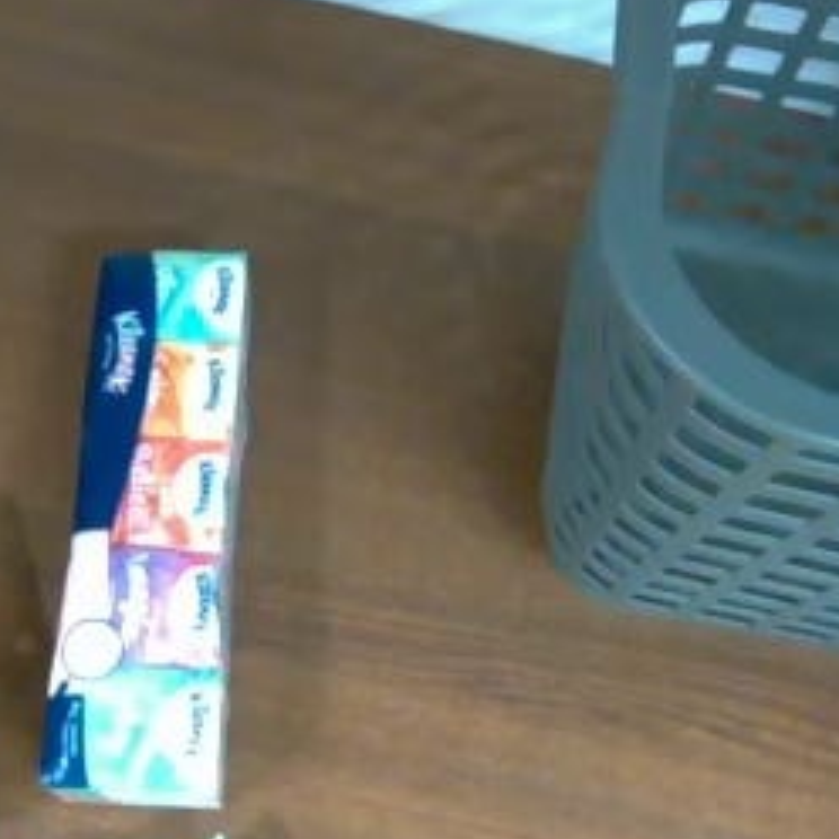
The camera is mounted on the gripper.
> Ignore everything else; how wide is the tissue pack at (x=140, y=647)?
Looks like 6.9 centimeters.
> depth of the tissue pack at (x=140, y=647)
Somewhere near 47.1 centimeters.
